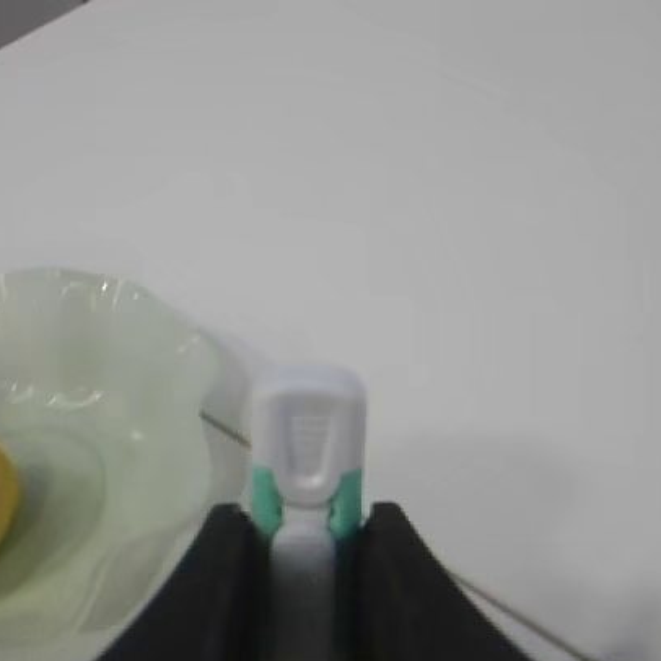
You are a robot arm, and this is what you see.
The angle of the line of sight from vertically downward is 45 deg.
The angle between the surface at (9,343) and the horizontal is 53 deg.
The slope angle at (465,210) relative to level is 0 deg.
